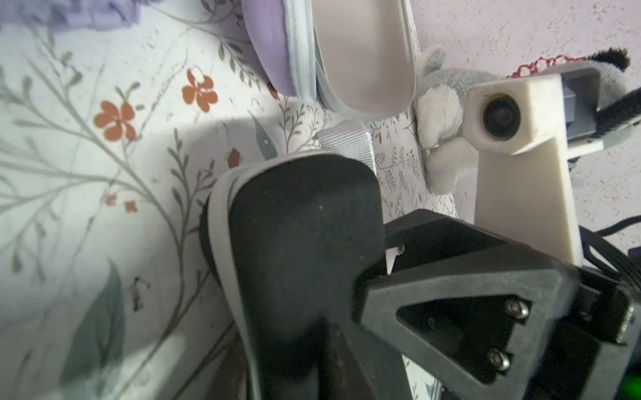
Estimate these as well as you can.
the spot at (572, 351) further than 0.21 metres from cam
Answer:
No
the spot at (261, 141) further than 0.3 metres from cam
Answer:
No
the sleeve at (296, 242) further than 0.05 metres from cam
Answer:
Yes
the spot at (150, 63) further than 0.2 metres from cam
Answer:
No
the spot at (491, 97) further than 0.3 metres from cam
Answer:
No
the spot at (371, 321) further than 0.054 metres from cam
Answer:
Yes
